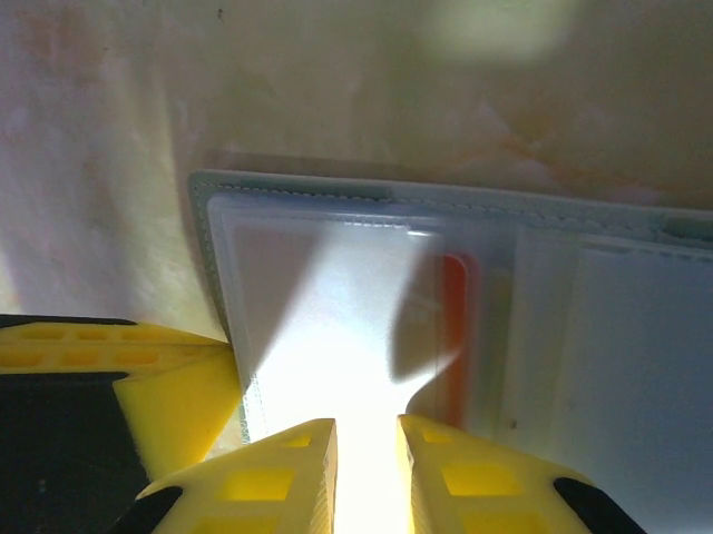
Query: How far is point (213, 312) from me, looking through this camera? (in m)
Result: 0.136 m
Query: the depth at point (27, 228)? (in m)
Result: 0.207 m
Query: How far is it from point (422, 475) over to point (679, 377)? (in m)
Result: 0.042 m
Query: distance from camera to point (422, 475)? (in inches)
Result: 2.6 in
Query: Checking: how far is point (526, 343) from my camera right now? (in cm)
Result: 7.7 cm
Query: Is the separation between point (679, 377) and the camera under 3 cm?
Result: nope
